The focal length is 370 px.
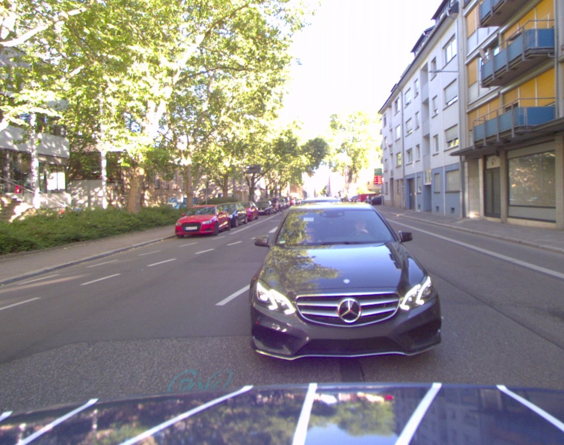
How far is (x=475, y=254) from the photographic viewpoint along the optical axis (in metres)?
9.93

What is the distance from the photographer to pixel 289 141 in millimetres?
40330

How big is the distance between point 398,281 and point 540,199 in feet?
53.8

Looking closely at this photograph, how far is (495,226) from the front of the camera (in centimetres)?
1576

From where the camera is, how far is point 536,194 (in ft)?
51.5

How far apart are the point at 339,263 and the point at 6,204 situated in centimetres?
2248

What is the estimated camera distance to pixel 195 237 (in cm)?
1782

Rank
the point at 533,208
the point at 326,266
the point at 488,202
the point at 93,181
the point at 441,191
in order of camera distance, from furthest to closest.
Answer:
1. the point at 93,181
2. the point at 441,191
3. the point at 488,202
4. the point at 533,208
5. the point at 326,266

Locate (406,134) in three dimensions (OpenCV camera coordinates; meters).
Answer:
(12.29, -8.59, 34.25)

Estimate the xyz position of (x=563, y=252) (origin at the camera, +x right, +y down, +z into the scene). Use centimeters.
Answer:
(771, 81, 938)

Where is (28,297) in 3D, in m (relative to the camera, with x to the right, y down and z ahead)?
(-4.80, 1.41, 7.60)

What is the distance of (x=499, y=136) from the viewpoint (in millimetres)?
13464

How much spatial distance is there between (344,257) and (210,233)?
12.7 m

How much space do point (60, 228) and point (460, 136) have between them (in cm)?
2046

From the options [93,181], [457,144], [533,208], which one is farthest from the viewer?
[93,181]

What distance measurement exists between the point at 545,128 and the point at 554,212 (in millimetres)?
3289

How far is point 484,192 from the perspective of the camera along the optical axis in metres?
18.0

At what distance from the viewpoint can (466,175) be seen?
66.2 feet

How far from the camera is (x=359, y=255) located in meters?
4.34

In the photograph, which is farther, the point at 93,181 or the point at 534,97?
the point at 93,181

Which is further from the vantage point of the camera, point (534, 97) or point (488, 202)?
point (488, 202)

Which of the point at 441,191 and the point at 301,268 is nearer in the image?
the point at 301,268

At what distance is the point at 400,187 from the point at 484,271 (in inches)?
1237
